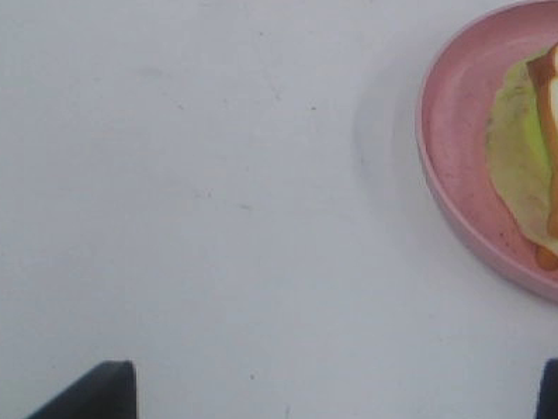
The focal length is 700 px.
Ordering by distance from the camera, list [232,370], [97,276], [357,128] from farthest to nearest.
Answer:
[357,128] > [97,276] > [232,370]

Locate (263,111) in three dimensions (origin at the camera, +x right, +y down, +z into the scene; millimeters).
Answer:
(-9, -60, 435)

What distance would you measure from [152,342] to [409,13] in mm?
274

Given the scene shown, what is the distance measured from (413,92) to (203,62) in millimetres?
135

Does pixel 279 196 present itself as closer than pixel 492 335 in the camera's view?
No

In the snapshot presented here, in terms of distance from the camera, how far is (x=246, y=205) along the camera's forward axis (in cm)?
40.2

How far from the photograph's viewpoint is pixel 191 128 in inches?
16.95

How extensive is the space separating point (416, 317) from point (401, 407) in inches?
1.91

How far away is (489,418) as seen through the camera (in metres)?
0.337

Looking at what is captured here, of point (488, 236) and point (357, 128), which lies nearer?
point (488, 236)

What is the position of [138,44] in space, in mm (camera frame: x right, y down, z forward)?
(-89, -106, 465)

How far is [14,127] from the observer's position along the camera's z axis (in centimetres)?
43.5

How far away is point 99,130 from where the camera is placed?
432 mm

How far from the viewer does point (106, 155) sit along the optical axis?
16.64 inches

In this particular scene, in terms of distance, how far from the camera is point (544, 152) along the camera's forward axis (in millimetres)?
376

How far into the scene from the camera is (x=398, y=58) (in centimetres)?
45.3

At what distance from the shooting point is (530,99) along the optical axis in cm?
39.8

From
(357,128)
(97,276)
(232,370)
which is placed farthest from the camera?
(357,128)

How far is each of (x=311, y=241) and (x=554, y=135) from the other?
0.468 feet

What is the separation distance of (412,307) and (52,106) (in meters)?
0.247

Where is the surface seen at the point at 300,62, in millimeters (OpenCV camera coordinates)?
(14, -94, 454)

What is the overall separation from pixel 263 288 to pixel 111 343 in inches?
3.20

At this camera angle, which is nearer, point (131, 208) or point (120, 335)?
point (120, 335)
